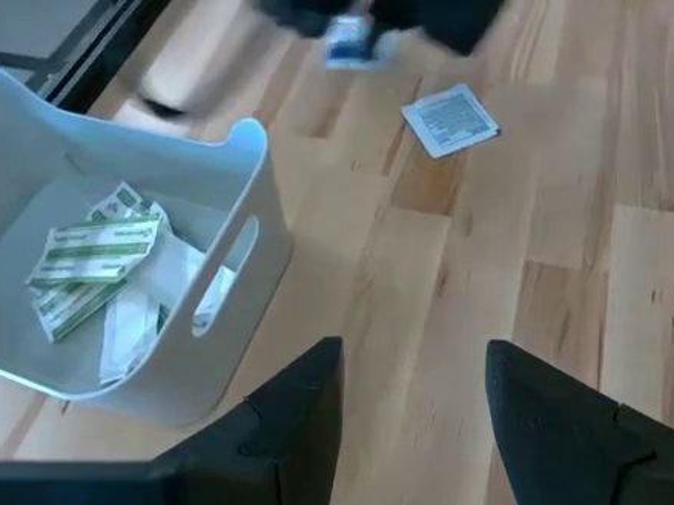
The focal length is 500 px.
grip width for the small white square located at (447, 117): 4.8 cm.
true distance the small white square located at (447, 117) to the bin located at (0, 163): 27.4 cm.
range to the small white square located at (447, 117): 32.8 cm.
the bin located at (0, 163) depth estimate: 29.1 cm.
